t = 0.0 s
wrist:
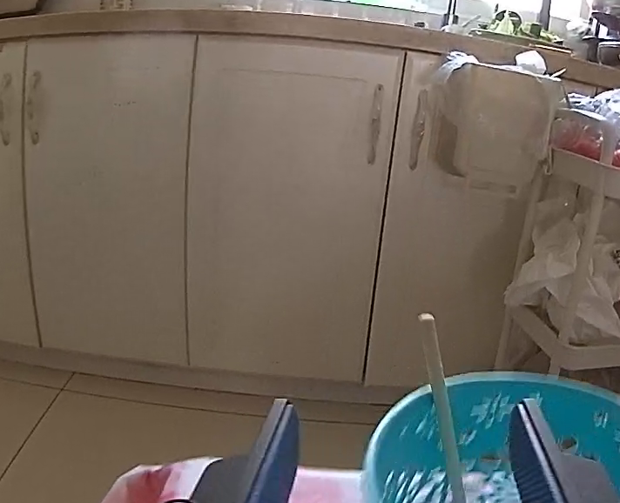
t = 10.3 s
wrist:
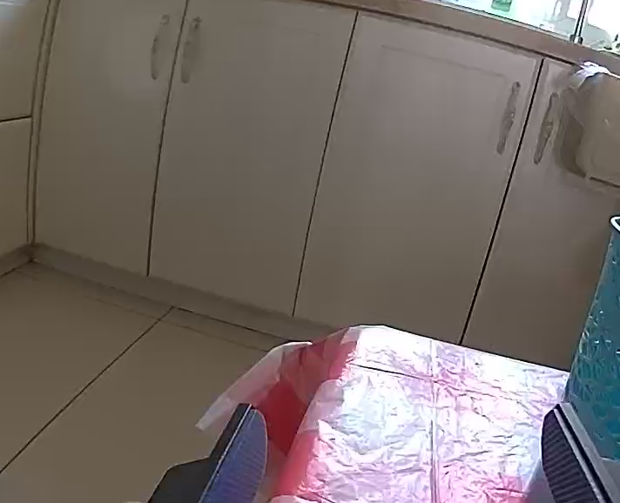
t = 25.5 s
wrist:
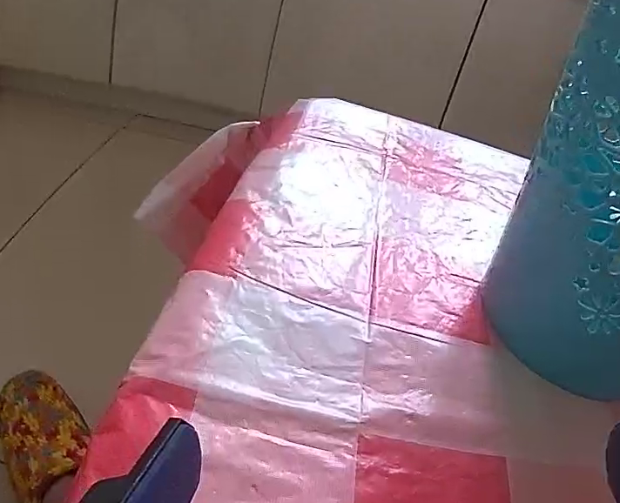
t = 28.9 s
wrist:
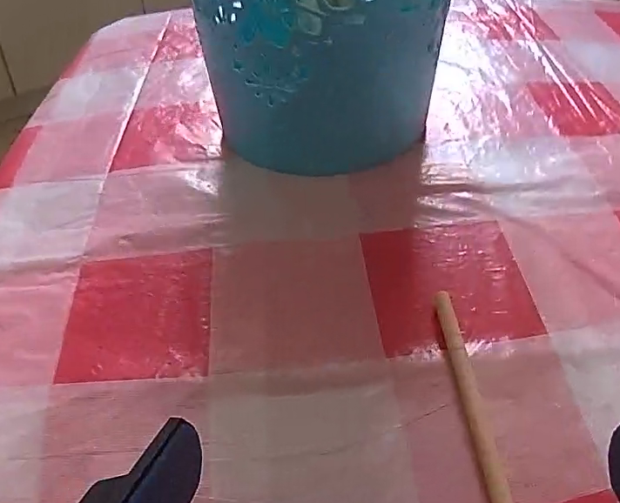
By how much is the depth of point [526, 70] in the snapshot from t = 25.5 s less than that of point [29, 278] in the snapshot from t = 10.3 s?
32.4 cm
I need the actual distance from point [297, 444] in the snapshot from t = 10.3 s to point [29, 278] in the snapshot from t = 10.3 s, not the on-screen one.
Approximately 123.1 cm
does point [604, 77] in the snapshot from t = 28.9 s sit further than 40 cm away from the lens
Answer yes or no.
No
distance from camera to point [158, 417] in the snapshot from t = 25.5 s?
Approximately 16.3 cm
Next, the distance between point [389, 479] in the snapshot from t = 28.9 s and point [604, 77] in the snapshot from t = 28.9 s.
Approximately 27.9 cm
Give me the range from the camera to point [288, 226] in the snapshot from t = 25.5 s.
Approximately 25.5 cm
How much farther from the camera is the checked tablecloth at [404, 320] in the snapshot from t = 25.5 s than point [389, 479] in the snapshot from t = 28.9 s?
8.5 cm
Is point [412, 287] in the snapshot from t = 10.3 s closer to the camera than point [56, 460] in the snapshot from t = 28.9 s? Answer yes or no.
No
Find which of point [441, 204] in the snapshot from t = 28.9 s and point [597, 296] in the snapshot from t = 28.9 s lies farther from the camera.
Point [441, 204] in the snapshot from t = 28.9 s
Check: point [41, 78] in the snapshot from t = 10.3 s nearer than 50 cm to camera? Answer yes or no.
No
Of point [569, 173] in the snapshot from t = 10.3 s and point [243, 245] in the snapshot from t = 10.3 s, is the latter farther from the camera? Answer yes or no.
Yes
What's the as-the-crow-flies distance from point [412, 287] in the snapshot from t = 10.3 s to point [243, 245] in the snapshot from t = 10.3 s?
Approximately 38.0 cm
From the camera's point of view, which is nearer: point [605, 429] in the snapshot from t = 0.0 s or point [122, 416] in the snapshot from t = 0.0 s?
Point [605, 429] in the snapshot from t = 0.0 s
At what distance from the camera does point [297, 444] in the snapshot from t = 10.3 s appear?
Approximately 27.9 cm
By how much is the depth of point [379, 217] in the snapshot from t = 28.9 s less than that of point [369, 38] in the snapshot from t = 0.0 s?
67.4 cm
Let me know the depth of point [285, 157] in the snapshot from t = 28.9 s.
Approximately 22.7 cm
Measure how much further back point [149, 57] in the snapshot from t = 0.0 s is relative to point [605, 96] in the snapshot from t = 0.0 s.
Approximately 21.4 cm
